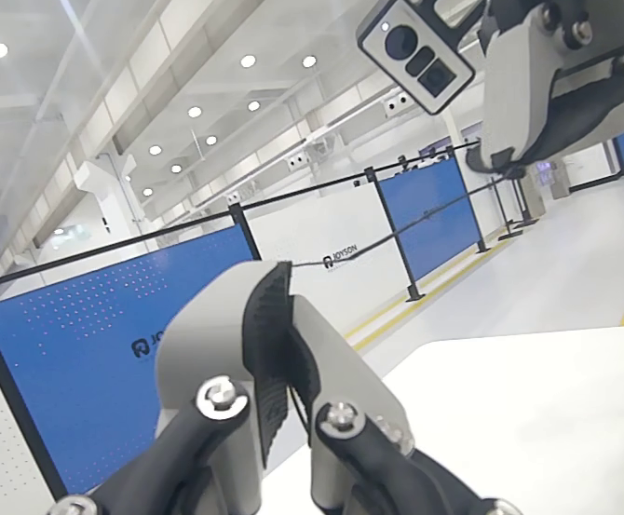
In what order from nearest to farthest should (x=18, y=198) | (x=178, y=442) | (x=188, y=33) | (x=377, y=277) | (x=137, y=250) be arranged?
(x=178, y=442) → (x=137, y=250) → (x=377, y=277) → (x=188, y=33) → (x=18, y=198)

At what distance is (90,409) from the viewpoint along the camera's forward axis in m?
1.903

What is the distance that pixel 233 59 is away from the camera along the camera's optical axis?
17.421 feet

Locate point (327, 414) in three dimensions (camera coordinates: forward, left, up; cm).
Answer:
(8.8, -0.3, -3.2)

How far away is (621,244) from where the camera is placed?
2876mm

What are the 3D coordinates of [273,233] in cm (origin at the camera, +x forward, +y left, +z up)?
(293.6, 24.9, 15.8)

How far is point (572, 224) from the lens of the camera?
3.908 metres

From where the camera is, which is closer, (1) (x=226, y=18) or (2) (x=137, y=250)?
(2) (x=137, y=250)

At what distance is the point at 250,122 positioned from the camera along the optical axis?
5827 millimetres

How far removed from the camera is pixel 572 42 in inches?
7.44

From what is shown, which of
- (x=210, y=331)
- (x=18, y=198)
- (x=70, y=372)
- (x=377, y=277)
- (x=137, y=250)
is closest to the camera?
(x=210, y=331)

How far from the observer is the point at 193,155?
19.156ft

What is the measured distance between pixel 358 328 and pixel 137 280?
1.734 meters

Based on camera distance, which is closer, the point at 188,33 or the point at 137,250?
the point at 137,250

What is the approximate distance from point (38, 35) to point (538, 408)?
489.7 cm

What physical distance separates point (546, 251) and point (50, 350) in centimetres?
339.3

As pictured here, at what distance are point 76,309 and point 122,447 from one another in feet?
2.246

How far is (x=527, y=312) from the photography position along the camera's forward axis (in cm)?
244.5

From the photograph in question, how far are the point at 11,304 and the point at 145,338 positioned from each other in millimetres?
624

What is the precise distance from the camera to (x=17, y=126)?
4644mm

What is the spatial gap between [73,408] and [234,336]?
2139 mm

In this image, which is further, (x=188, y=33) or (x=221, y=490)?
(x=188, y=33)

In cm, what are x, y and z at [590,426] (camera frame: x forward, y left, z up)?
(42.9, -26.7, -16.3)
